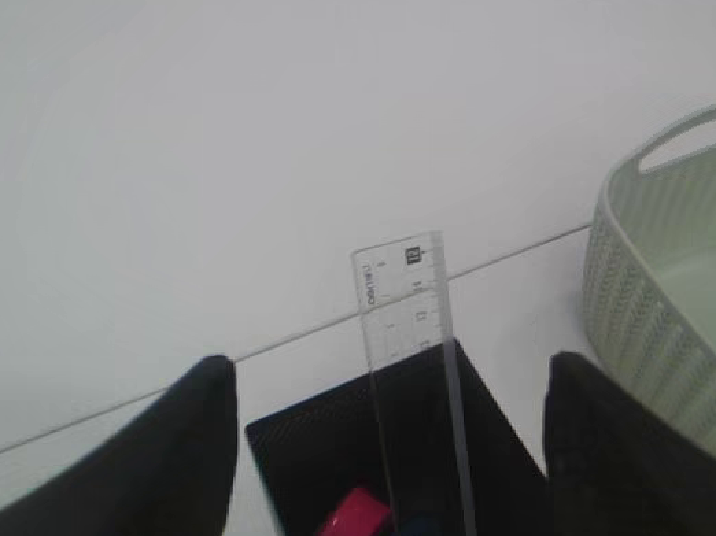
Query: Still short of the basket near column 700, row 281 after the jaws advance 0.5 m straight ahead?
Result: no
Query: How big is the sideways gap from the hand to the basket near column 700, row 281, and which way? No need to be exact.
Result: Estimate: 0.17 m right.
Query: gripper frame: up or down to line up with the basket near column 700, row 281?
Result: Move the gripper down.
